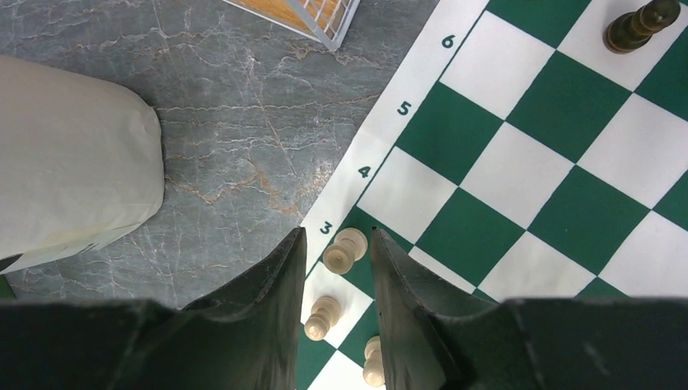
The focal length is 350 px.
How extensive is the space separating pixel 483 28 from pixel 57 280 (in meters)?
0.305

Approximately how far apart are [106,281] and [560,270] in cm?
26.7

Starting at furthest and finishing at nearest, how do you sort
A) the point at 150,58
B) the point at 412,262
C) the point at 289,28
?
the point at 150,58 → the point at 289,28 → the point at 412,262

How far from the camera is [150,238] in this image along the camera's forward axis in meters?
0.217

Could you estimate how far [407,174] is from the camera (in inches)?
6.87

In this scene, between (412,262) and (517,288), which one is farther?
(517,288)

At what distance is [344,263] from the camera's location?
156 millimetres

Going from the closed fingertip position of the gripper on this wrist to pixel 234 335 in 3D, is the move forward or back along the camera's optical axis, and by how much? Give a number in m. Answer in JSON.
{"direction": "back", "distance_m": 0.100}

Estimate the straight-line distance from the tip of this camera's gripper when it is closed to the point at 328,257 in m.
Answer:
0.013

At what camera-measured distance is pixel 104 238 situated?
7.41 inches

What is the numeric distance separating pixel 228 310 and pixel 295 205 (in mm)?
125

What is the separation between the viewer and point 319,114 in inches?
7.24

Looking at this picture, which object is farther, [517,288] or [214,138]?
[214,138]

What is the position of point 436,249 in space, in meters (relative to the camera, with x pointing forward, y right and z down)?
(0.176, 0.047, 0.027)

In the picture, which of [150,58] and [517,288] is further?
[150,58]

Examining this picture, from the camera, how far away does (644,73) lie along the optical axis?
14.9 centimetres

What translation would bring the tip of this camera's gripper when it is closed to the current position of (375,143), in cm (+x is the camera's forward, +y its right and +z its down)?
(2.7, 1.8, -4.4)

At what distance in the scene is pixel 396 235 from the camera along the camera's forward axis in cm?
18.0

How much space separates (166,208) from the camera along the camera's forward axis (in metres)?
0.212

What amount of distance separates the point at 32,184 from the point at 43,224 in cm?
1.9

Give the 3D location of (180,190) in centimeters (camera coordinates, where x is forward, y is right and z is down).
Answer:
(20.8, -9.7, -0.3)

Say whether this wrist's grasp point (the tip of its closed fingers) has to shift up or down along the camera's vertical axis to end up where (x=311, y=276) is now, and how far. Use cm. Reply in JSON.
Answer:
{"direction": "down", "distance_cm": 2.7}

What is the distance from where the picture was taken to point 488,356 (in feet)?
0.127

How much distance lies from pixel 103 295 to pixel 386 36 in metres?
0.238

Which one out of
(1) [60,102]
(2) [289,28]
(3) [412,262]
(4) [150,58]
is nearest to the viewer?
(3) [412,262]

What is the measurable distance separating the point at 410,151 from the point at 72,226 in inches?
6.34

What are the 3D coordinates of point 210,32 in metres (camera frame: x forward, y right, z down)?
(0.193, -0.073, -0.090)
